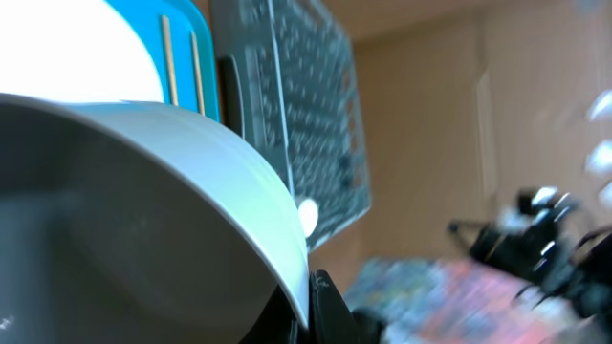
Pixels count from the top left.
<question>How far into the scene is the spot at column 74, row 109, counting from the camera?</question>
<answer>5.8 cm</answer>
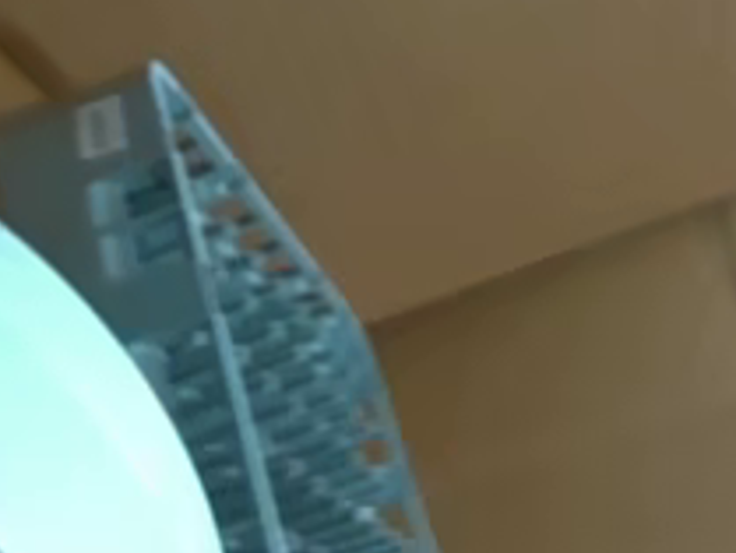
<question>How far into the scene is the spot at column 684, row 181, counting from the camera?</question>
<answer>114.5 cm</answer>
